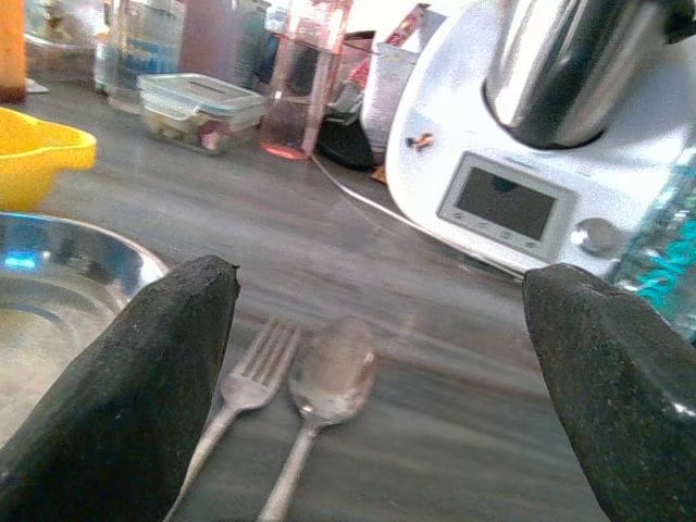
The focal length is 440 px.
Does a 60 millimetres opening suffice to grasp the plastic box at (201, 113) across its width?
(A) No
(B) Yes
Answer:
A
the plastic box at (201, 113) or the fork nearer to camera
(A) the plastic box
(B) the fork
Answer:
B
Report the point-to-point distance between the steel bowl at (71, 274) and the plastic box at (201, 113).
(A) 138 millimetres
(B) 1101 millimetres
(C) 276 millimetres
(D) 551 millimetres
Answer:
C
